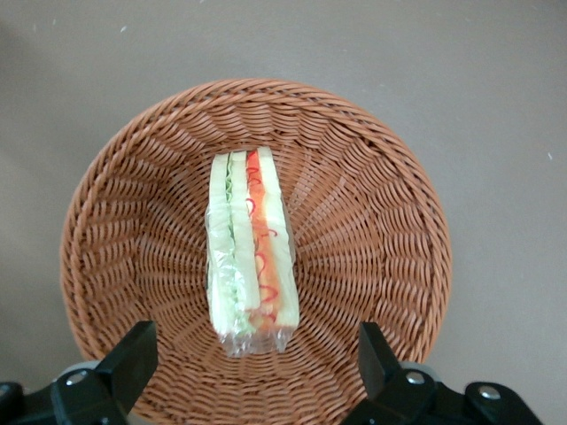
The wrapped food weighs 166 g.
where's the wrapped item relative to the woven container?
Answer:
The wrapped sandwich is inside the basket.
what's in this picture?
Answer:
A round woven basket on a grey surface holds a plastic-wrapped sandwich, with two black gripper fingers at the bottom edge.
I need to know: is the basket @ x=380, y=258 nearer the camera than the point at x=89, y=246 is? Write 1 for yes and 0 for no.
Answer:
0
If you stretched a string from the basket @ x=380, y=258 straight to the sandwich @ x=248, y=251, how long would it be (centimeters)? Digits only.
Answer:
14.3
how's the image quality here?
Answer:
Fairly clear, soft even lighting
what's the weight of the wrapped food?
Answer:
It weighs 166 g.
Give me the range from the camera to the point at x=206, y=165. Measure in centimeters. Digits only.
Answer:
28.8
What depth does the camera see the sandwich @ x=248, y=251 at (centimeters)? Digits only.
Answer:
20.6
